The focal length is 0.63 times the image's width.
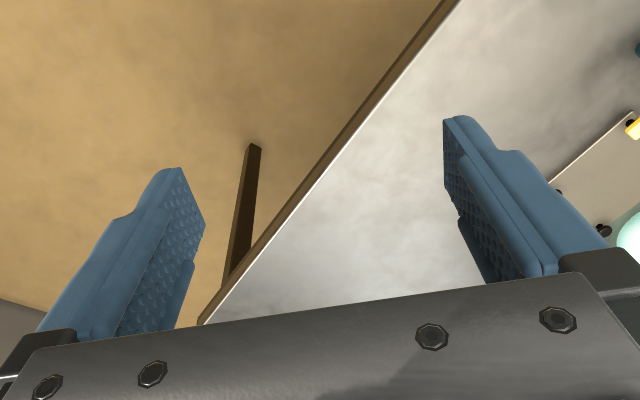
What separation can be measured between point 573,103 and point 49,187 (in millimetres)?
1696

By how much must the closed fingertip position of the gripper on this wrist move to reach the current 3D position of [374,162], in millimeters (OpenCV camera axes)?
(89, -51, 499)

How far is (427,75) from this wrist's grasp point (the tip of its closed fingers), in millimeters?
477

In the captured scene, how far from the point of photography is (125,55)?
1.28 meters

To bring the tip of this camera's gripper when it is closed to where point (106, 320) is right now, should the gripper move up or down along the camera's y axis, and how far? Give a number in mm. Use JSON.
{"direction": "down", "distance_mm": 36}

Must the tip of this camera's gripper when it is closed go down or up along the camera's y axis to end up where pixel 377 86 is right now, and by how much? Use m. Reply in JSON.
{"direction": "up", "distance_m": 0.164}

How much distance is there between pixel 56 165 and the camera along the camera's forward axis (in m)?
1.49

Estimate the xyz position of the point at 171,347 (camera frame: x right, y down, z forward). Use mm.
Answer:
(-24, 24, 67)

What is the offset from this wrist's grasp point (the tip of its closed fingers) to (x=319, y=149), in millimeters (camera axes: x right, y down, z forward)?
(0, -180, 1367)

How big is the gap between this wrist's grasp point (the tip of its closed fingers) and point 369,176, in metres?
0.52

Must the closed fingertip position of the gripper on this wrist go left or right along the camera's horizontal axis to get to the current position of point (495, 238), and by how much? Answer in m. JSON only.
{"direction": "right", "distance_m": 0.047}

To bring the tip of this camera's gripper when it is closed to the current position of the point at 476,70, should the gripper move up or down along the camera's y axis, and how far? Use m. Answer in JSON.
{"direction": "up", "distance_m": 0.173}

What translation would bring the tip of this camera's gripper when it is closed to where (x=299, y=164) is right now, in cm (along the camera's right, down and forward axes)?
(-7.7, -12.7, 140.1)

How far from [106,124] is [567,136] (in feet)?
4.52

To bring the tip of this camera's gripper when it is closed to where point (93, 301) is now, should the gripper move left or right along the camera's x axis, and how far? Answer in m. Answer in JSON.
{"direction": "left", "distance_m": 0.052}

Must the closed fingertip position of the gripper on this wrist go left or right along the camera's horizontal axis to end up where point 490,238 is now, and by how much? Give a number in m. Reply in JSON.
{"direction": "right", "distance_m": 0.048}

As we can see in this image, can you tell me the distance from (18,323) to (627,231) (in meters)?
2.29

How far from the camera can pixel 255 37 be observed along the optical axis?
1.27m

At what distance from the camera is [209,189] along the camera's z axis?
1.60 meters

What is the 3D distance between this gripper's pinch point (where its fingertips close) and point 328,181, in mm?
516
